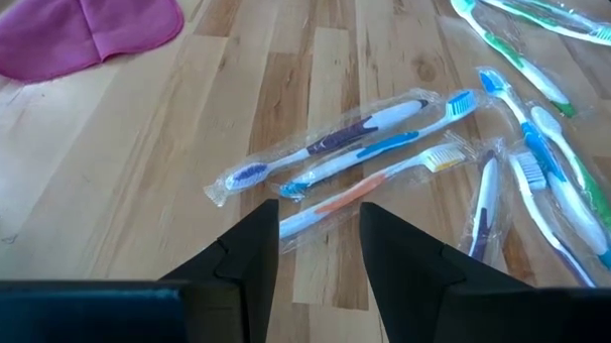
In the photo, the blue-and-white toothbrush located at column 578, row 215 is found to the right of the gripper.
The left/right displacement of the magenta cloth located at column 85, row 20 relative to the tool tip is 8.7 in left.
Compared with the fingertips, the green-handled toothbrush located at column 464, row 3 sits off to the side by 7.4 in right.
Seen from the camera, the blue-and-white toothbrush located at column 578, row 215 lies at a depth of 8.3 in.
